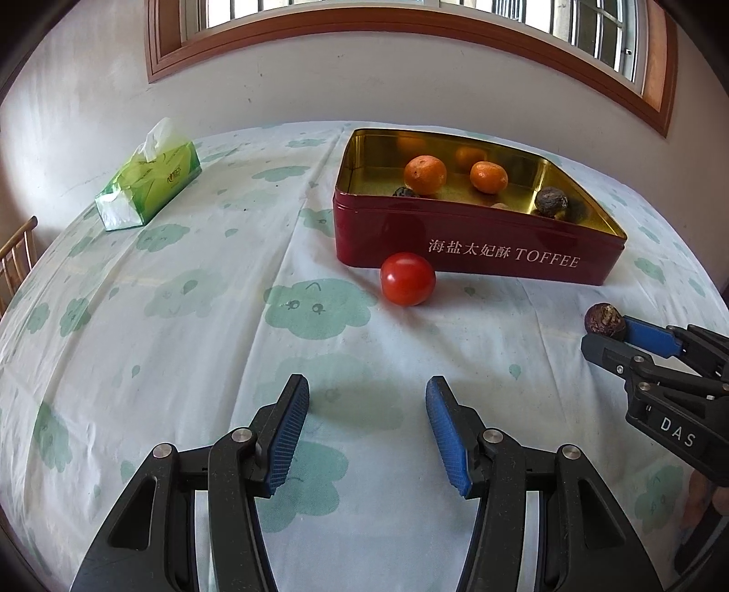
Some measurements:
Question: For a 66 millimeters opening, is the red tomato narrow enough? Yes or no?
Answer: Yes.

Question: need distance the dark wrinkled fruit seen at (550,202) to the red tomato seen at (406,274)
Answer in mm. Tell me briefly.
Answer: Somewhere around 208 millimeters.

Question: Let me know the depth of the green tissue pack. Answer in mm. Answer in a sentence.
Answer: That's 244 millimeters.

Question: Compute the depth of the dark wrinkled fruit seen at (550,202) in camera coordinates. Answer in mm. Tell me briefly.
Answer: About 228 millimeters.

